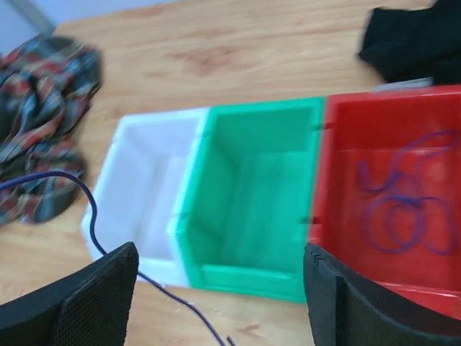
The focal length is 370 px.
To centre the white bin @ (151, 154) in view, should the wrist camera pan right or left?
left

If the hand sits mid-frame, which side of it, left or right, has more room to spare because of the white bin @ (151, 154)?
right

